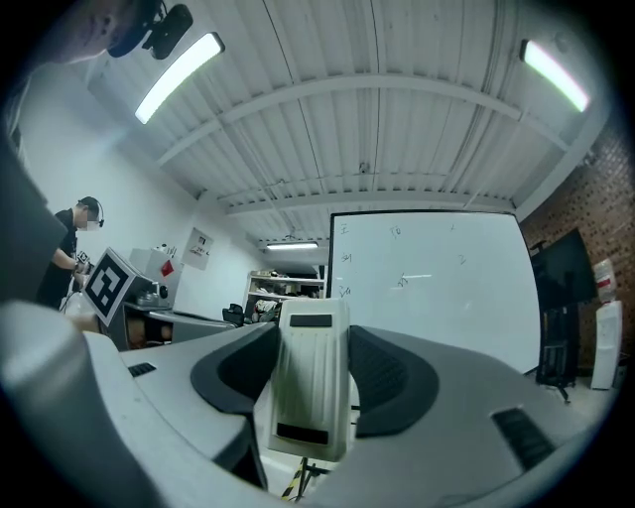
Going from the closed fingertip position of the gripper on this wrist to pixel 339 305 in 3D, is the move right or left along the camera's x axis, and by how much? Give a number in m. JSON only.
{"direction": "right", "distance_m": 0.024}

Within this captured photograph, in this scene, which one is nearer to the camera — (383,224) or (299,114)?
(383,224)

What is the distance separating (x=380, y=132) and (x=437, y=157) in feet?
2.660

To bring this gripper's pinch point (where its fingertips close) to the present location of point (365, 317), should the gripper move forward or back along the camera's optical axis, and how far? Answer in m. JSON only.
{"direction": "forward", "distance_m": 0.457}

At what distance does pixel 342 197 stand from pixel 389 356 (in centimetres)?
230.3

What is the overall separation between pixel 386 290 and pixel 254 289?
3.595 m

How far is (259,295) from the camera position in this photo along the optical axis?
11.180 ft

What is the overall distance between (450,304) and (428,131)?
174.5 centimetres

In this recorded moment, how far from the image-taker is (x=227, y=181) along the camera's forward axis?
2.067 meters

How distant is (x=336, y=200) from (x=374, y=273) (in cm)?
177.3

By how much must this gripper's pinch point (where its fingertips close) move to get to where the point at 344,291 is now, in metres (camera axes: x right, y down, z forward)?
(0.128, 0.114, 0.520)

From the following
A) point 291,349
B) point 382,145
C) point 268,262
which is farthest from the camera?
point 268,262

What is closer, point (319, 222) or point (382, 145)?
point (382, 145)

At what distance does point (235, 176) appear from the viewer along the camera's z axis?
6.489 feet

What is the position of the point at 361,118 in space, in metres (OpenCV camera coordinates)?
(0.445, -1.324, 1.160)

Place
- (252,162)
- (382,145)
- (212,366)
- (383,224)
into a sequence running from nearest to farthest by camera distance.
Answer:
(212,366) → (383,224) → (382,145) → (252,162)

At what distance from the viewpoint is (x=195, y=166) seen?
67.18 inches

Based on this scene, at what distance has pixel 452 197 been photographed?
1763mm

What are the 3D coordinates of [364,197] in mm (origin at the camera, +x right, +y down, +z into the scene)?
(706, -802, 2082)

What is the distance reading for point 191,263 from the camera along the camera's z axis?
1965 millimetres

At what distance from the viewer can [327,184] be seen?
204.8 cm

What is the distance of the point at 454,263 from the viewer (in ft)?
1.748

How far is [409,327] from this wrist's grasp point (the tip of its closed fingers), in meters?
0.593

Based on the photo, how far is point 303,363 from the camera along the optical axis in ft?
0.267

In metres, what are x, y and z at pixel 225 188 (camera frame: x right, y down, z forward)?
(-1.538, -1.091, 2.205)

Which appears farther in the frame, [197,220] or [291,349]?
[197,220]

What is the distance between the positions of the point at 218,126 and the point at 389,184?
86.98 inches
